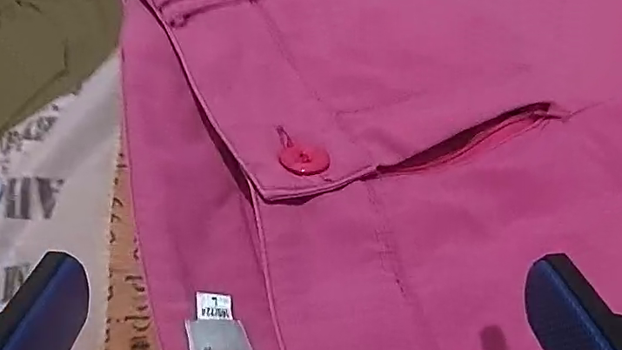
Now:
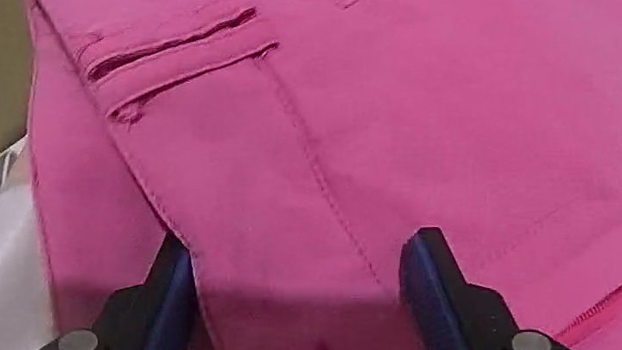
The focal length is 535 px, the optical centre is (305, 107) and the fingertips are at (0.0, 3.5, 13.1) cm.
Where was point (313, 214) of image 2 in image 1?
[279, 68]
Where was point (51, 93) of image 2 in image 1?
[135, 19]
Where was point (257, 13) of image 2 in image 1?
out of view
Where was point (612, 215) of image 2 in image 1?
[485, 87]
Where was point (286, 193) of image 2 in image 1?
[262, 58]
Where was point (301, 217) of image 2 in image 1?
[271, 69]
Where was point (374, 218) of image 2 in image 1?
[321, 72]
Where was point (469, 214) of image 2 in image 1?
[380, 79]
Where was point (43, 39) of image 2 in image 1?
out of view
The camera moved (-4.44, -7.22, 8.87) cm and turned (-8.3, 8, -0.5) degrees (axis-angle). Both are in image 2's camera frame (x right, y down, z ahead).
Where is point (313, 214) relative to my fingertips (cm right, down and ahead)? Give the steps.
In image 1: (279, 68)
Lens distortion: small
Corrected for the turn = (279, 68) rotated by (8.3, -8, 0.5) degrees = (202, -13)
Shift in y = -13 − 214 = -227 px
Pixels from centre = -13 − 107 = -120 px
Depth = (focal length × move down − pixels from centre × move ahead) ÷ shift = (535 × (-7.22) − (-120) × 8.87) ÷ (-227) = (-3862.7 − (-1064.4)) ÷ (-227) = -2798.3 ÷ (-227) = 12.3 cm
Right of the camera = (x − centre x) × depth ÷ focal length = (313 − 305) × 12.3 ÷ 535 = 0.2 cm
Down from the camera = (y − centre y) × depth ÷ focal length = (214 − 107) × 12.3 ÷ 535 = 2.5 cm
From the fingertips = (right, down, depth) − fingertips = (0.2, 2.5, 12.3) − (0.0, 3.5, 13.1) = (0.2, -1.0, -0.8) cm
Between the fingers? maybe
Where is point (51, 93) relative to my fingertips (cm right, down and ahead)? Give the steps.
In image 1: (135, 19)
Lens distortion: large, but it mostly cancels out here
Corrected for the turn = (135, 19) rotated by (8.3, -8, 0.5) degrees = (41, -73)
Shift in y = -73 − 93 = -166 px
Pixels from centre = -73 − 107 = -180 px
Depth = (focal length × move down − pixels from centre × move ahead) ÷ shift = (535 × (-7.22) − (-180) × 8.87) ÷ (-166) = (-3862.7 − (-1596.6)) ÷ (-166) = -2266.1 ÷ (-166) = 13.7 cm
Right of the camera ≈ -7.1 cm
Down from the camera ≈ -0.4 cm
From the fingertips = (right, down, depth) − fingertips = (-7.1, -0.4, 13.7) − (0.0, 3.5, 13.1) = (-7.1, -3.9, 0.6) cm
Between the fingers? no
